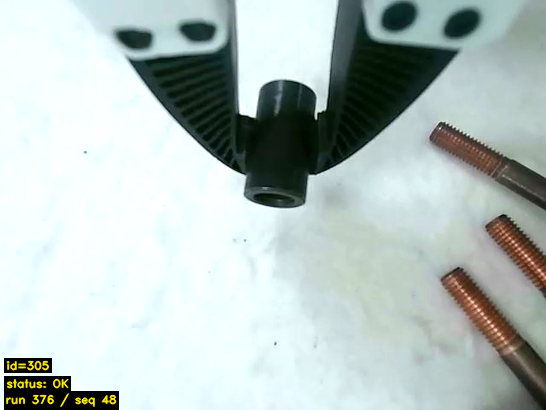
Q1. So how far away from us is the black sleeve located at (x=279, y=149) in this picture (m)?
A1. I'd say 0.120 meters.

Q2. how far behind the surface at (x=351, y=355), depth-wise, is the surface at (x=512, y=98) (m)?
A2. The surface at (x=512, y=98) is farther by 0.026 meters.

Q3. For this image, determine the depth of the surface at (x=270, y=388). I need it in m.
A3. The depth is 0.134 meters.

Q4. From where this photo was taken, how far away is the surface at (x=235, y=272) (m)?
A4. It's 0.145 meters away.

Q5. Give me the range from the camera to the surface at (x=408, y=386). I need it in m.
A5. 0.132 meters, roughly.

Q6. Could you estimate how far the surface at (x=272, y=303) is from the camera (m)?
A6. The surface at (x=272, y=303) sits about 0.141 meters away.

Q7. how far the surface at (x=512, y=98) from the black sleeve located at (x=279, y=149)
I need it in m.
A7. Estimated: 0.111 meters.

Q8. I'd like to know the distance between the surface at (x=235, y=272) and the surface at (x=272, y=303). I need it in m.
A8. About 0.018 meters.

